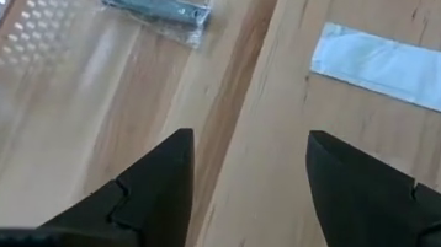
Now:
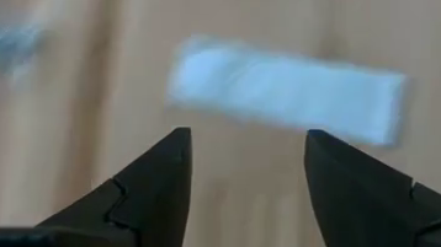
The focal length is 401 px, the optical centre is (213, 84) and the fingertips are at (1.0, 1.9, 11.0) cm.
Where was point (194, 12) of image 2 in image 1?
[336, 5]
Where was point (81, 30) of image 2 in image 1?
[244, 14]
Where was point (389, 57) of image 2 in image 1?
out of view
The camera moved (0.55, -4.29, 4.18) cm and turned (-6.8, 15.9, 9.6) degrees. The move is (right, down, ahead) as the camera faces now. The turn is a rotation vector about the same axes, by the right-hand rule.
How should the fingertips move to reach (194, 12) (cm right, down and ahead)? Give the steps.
In image 1: (336, 5)
Lens distortion: small
Corrected for the turn = (336, 5) rotated by (6.8, -15.9, -9.6) degrees = (205, -52)
Parallax in y = -52 - 12 = -64 px
Pixels from centre = -52 - 84 = -136 px
Depth = (focal length · move down - pixels from centre · move ahead) / parallax = (401 · (-4.29) - (-136) · 4.18) / (-64) = (-1720.29 - (-568.48)) / (-64) = -1151.81 / (-64) = 18.0 cm
Right of the camera = (x - centre x) · depth / focal length = (194 - 213) · 18.0 / 401 = -0.9 cm
Down from the camera = (y - centre y) · depth / focal length = (12 - 84) · 18.0 / 401 = -3.2 cm
From the fingertips = (right, down, depth) - fingertips = (-0.9, -3.2, 18.0) - (1.0, 1.9, 11.0) = (-1.9, -5.1, 7.0) cm
Between the fingers? no
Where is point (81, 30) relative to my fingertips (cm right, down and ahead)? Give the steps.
In image 1: (244, 14)
Lens distortion: small
Corrected for the turn = (244, 14) rotated by (6.8, -15.9, -9.6) degrees = (114, -33)
Parallax in y = -33 - 30 = -63 px
Pixels from centre = -33 - 84 = -117 px
Depth = (focal length · move down - pixels from centre · move ahead) / parallax = (401 · (-4.29) - (-117) · 4.18) / (-63) = (-1720.29 - (-489.06)) / (-63) = -1231.23 / (-63) = 19.5 cm
Right of the camera = (x - centre x) · depth / focal length = (81 - 213) · 19.5 / 401 = -6.4 cm
Down from the camera = (y - centre y) · depth / focal length = (30 - 84) · 19.5 / 401 = -2.6 cm
From the fingertips = (right, down, depth) - fingertips = (-6.4, -2.6, 19.5) - (1.0, 1.9, 11.0) = (-7.4, -4.5, 8.5) cm
Between the fingers? no
